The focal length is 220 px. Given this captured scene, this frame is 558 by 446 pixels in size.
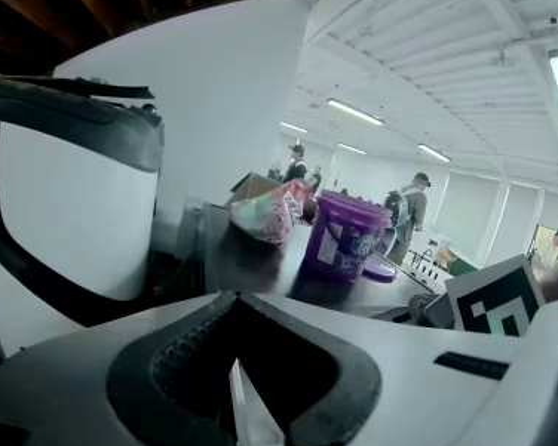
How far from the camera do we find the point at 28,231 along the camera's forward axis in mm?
219

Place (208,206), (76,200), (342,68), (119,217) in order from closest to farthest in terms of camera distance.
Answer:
(76,200), (119,217), (208,206), (342,68)

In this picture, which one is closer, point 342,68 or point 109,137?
point 109,137

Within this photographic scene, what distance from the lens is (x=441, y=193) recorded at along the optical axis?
16.615ft

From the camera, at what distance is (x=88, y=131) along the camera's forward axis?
244mm

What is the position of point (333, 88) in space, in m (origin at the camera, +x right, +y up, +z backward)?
(0.975, 2.175, -3.303)

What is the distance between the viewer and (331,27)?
158.1 centimetres

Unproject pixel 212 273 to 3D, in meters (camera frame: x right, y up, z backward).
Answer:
(-0.102, -0.082, -0.347)

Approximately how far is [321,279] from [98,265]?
16.95 inches

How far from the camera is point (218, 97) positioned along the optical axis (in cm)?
135.6

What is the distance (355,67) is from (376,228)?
8.822 ft

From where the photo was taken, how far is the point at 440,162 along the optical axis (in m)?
5.074

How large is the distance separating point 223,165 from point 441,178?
5.684m

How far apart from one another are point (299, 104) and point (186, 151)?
3.212 m

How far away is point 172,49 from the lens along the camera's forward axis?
1097mm

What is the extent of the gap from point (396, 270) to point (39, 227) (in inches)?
33.48

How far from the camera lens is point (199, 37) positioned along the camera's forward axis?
1.127m

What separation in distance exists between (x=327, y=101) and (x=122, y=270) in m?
4.298

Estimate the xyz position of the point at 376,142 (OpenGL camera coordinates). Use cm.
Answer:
(227.4, 174.6, -485.2)

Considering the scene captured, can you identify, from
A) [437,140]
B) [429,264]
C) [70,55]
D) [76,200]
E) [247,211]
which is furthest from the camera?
[437,140]

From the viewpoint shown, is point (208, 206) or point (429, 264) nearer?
point (208, 206)

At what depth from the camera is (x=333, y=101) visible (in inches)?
146.66

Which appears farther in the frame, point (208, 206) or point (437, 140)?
point (437, 140)
